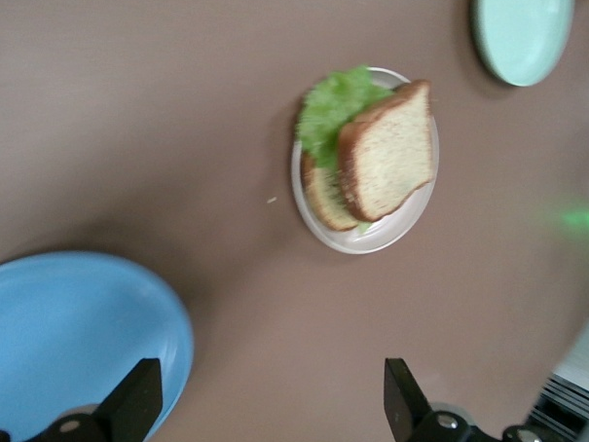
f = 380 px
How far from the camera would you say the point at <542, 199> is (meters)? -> About 0.641 m from the camera.
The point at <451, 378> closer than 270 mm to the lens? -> No.
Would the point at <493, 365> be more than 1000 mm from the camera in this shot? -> No.
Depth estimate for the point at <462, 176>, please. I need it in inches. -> 20.7 in from the camera.
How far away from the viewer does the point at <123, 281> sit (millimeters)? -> Its depth is about 318 mm.
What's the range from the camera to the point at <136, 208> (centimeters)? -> About 32.4 cm.
